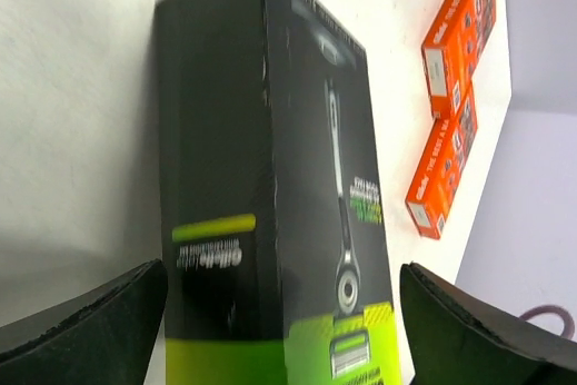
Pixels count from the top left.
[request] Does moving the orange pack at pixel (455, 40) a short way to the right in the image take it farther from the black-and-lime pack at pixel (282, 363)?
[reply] yes
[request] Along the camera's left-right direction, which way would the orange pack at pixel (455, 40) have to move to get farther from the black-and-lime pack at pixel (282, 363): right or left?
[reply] right
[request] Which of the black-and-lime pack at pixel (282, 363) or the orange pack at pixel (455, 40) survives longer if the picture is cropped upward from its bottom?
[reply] the orange pack
